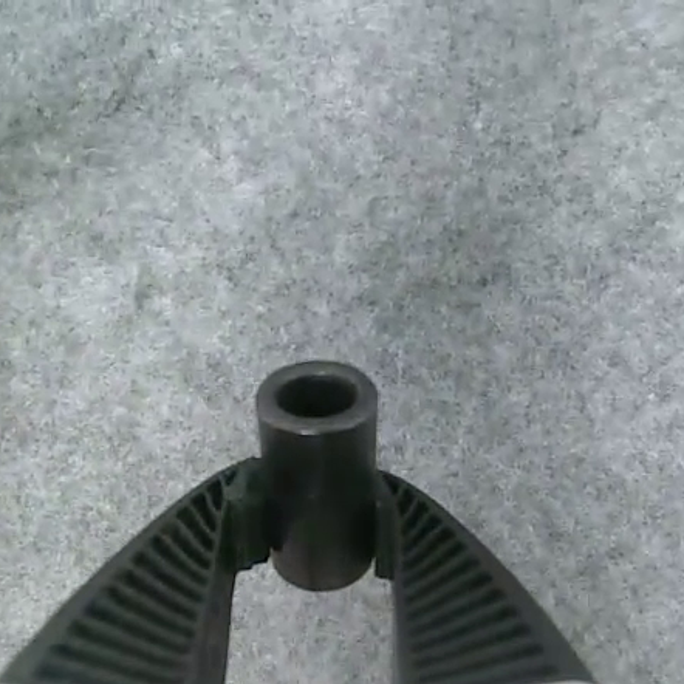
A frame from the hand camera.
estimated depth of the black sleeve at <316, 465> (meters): 0.11
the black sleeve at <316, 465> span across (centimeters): 2
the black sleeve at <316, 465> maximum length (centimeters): 4
